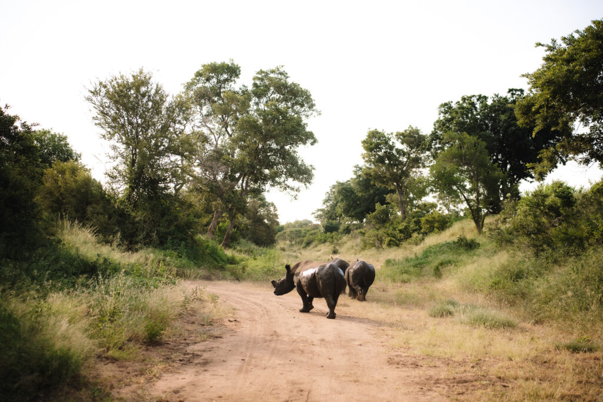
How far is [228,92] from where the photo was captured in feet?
91.0

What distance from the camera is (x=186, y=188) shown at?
2569 centimetres

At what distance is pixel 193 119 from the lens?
21.8 m

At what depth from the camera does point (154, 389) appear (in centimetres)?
407

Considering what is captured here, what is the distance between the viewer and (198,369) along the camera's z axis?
4863 millimetres

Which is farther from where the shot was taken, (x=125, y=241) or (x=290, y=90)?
(x=290, y=90)

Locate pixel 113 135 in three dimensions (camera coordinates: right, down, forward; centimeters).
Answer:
(-1083, -380, 1898)

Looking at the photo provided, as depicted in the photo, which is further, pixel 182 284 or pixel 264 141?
pixel 264 141

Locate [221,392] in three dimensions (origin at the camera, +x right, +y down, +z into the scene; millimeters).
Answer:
(-997, 2374, 4090)

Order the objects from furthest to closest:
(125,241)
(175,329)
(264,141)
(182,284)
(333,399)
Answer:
(264,141), (125,241), (182,284), (175,329), (333,399)

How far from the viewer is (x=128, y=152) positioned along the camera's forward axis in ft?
62.5

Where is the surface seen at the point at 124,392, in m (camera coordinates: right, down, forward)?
(-2.09, 2.27, 3.89)

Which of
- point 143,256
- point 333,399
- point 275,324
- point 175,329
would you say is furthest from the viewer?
point 143,256

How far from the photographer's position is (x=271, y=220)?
1770 inches

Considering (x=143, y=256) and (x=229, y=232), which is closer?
(x=143, y=256)

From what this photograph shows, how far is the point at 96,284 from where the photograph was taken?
7125mm

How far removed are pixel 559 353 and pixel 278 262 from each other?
16.5 metres

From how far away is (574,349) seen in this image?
6.29m

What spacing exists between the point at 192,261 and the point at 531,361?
15851 millimetres

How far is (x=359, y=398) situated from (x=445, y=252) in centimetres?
1982

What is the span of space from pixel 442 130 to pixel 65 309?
35.6 metres

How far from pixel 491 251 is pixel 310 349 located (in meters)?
15.6

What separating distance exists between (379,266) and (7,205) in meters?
22.4
